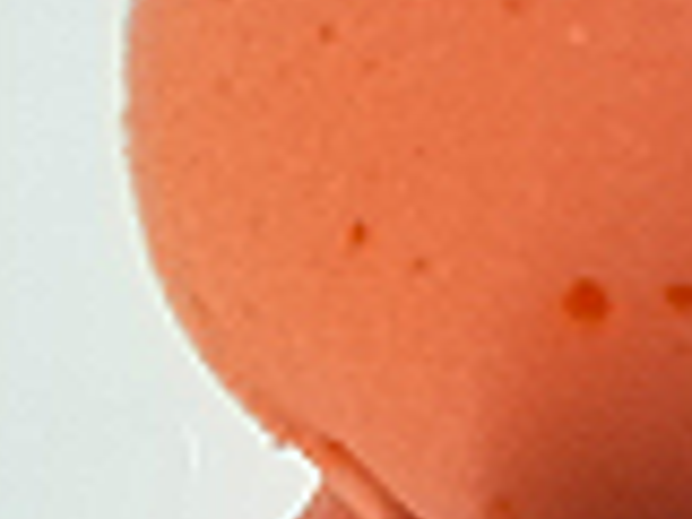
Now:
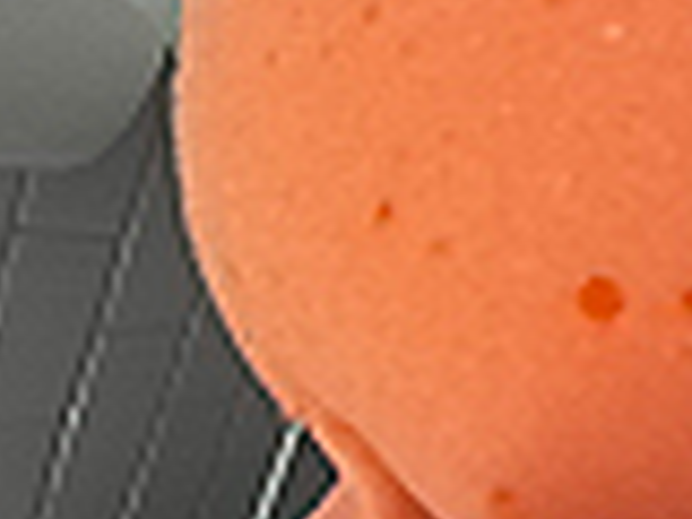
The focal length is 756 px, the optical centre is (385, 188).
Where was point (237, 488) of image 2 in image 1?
out of view
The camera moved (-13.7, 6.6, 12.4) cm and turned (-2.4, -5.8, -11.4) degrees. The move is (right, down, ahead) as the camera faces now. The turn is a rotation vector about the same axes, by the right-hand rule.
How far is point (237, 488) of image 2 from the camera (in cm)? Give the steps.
In image 1: out of view, so can't triangulate
Estimated depth ≈ 74.7 cm
